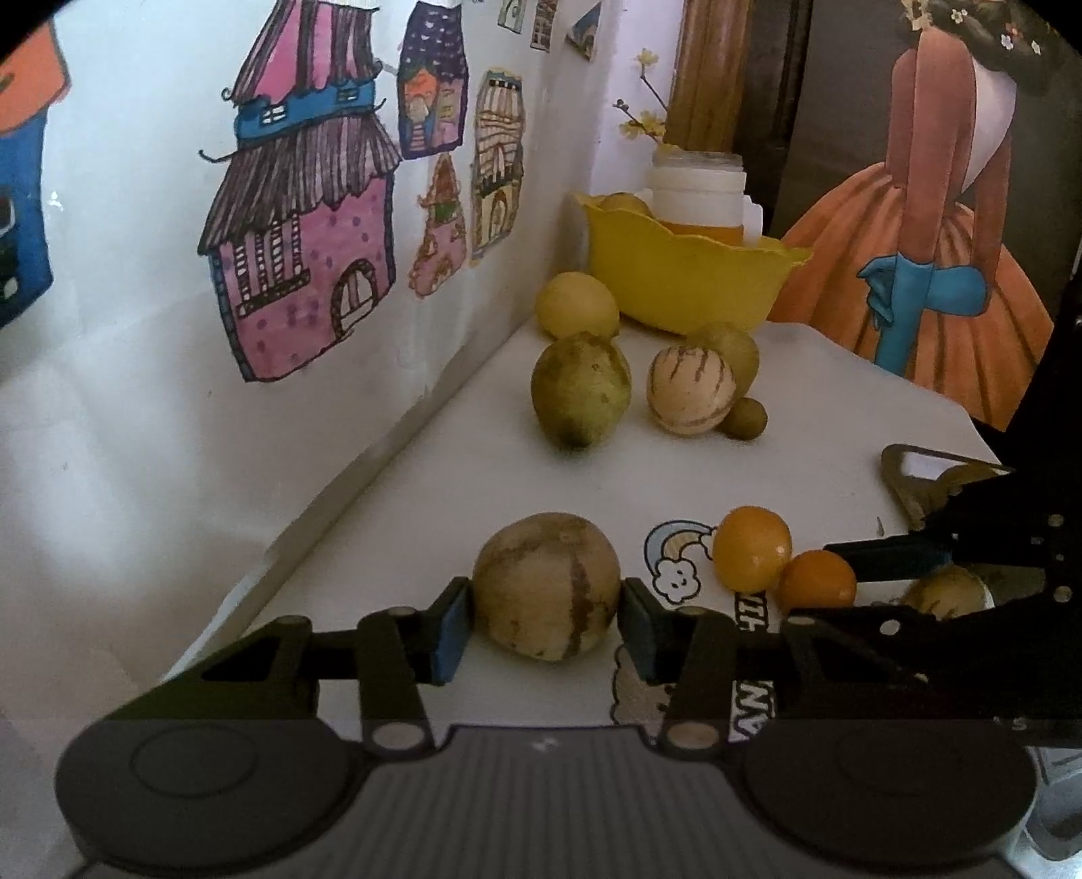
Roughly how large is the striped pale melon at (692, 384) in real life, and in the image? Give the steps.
True size ~ 4.9 cm
Opposite edges: (686, 435), (697, 348)
Size in the image = sqrt((697 - 686)**2 + (435 - 348)**2) = 88 px
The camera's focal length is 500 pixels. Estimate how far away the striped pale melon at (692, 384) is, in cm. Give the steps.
Depth = focal length * true size / size in the image = 500 * 4.9 / 88 = 27.8 cm
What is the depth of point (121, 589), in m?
0.078
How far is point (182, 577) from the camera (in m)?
0.096
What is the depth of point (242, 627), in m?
0.138
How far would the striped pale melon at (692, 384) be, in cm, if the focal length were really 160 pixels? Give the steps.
Depth = focal length * true size / size in the image = 160 * 4.9 / 88 = 8.9 cm
